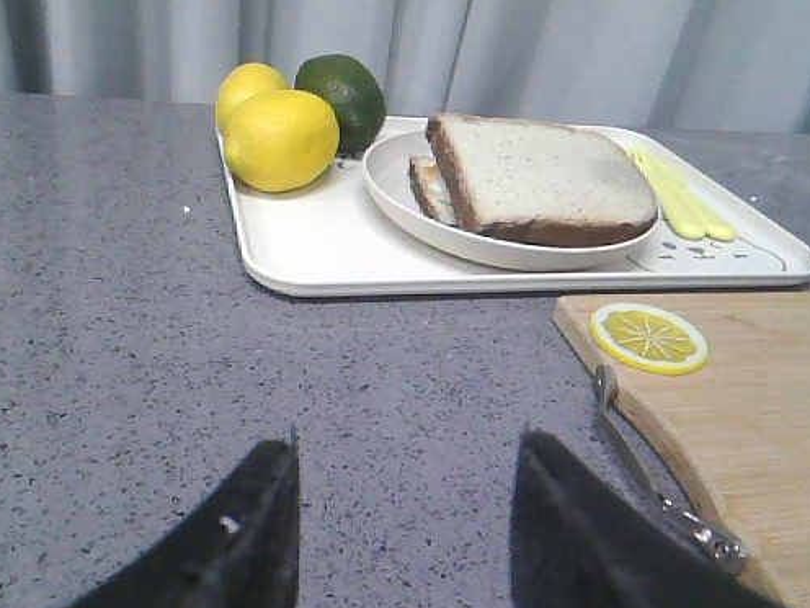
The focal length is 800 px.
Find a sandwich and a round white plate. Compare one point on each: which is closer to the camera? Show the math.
Sandwich: at (511, 180), depth ≈ 48.5 cm
Round white plate: at (386, 164), depth ≈ 57.4 cm
Comparison: 48.5 < 57.4
Answer: sandwich
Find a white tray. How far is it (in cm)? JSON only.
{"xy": [320, 239], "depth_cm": 48.2}
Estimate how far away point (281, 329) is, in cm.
39.9
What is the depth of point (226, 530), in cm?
8.7
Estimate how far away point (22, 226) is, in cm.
45.4
